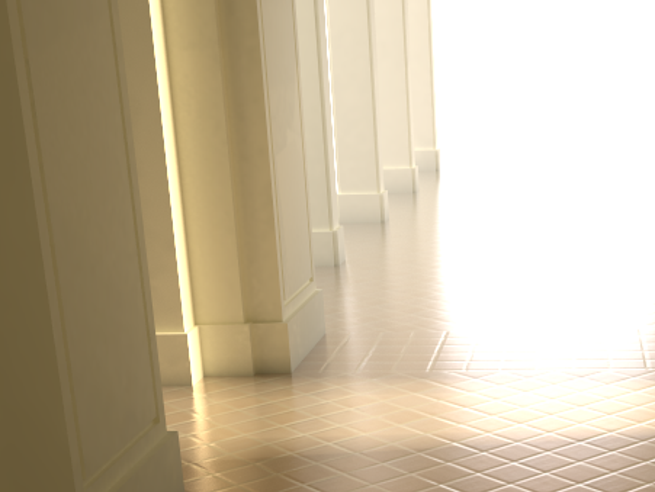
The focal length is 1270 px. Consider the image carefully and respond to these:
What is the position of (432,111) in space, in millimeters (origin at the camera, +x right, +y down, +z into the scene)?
(2173, -2725, 26900)

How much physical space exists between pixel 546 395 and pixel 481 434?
1082 millimetres

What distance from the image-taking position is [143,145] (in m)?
10.2

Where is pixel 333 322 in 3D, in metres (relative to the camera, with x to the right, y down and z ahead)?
(0.06, 0.75, 12.56)

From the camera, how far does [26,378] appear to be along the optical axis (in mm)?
6236

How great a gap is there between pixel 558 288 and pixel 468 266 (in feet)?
6.04

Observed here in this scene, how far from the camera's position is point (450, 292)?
1379 cm

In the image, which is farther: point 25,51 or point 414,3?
point 414,3

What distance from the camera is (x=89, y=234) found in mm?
6694

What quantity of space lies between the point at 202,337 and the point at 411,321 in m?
2.53

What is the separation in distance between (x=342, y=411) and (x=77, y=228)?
11.2 ft

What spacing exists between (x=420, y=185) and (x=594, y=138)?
1083 centimetres

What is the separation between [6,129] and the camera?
6054mm

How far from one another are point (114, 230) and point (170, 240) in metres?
3.29

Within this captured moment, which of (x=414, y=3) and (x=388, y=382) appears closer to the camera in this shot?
(x=388, y=382)

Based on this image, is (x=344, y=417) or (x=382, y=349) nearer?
(x=344, y=417)

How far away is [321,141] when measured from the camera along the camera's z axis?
1568cm

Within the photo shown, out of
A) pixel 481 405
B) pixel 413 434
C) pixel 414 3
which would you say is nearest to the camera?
pixel 413 434

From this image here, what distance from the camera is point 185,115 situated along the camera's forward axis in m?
10.5

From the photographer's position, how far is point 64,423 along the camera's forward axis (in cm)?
624

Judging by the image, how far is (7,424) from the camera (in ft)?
20.7

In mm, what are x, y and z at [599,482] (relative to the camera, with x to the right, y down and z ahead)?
(1636, 1416, 7503)

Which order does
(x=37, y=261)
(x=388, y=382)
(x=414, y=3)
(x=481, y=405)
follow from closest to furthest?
(x=37, y=261) < (x=481, y=405) < (x=388, y=382) < (x=414, y=3)
